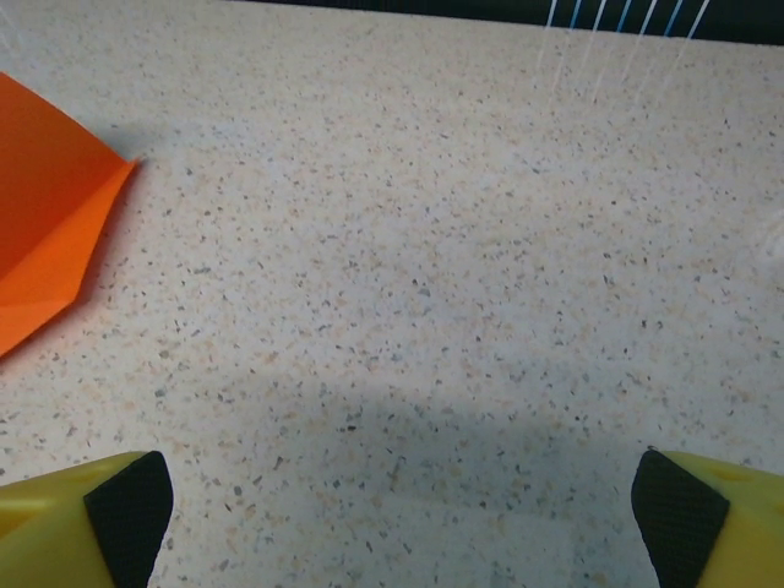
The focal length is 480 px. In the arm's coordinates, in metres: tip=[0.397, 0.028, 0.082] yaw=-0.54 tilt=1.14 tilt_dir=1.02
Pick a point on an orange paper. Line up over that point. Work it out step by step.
Orange paper: pixel (61, 178)
Going straight down, the gripper lands at: (393, 555)
Error right in the picture ~ -0.161 m
Error up in the picture ~ 0.159 m
Picture right, in the arm's axes = (cos(yaw), sin(yaw)) = (cos(-0.54), sin(-0.54)) = (0.858, -0.514)
Picture up, in the arm's axes = (-sin(yaw), cos(yaw)) = (0.514, 0.858)
Move = error right * picture right + error up * picture up = -0.161 * (0.858, -0.514) + 0.159 * (0.514, 0.858) = (-0.056, 0.219) m
Target = tip + move = (0.397, 0.028) + (-0.056, 0.219) = (0.341, 0.247) m
Distance to move = sqrt((-0.056)**2 + 0.219**2) = 0.226 m
Lined up before moving (within 0.02 m)? 0.226 >= 0.02, so no
